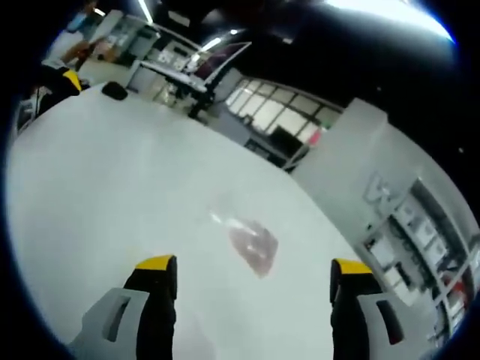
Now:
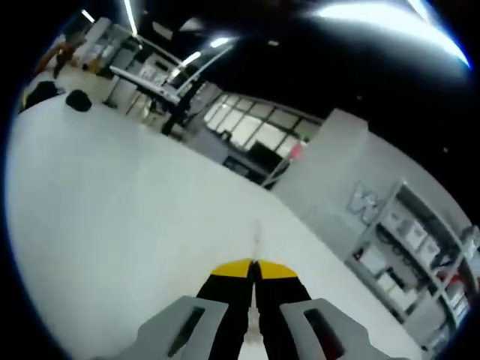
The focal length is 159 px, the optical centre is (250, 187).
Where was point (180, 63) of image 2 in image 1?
[199, 48]
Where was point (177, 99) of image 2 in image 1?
[204, 89]
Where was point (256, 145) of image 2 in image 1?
[278, 130]
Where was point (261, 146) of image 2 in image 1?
[282, 131]
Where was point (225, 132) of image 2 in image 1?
[247, 116]
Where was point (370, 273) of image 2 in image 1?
[379, 264]
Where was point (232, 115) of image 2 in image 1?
[254, 100]
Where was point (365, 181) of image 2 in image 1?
[382, 173]
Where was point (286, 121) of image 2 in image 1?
[307, 107]
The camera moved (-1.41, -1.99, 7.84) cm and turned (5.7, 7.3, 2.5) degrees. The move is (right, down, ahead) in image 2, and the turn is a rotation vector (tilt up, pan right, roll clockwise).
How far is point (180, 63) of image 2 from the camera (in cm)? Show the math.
Match in image 1: (199, 48)
Lens distortion: too large to triangulate
Estimated depth ~ 413.1 cm
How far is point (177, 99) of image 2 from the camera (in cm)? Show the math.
Match in image 1: (204, 89)
Lens distortion: too large to triangulate
Estimated depth ~ 39.2 cm
